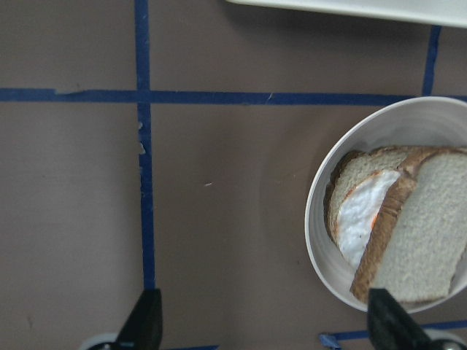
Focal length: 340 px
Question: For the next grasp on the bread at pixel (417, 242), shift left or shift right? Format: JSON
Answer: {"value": "right"}

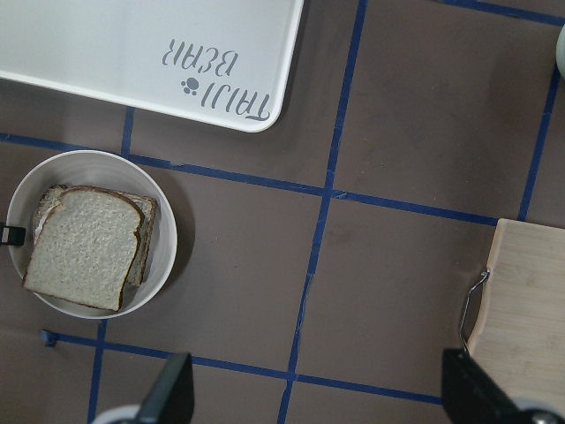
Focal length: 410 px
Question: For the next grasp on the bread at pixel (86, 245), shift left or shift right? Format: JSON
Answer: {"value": "left"}

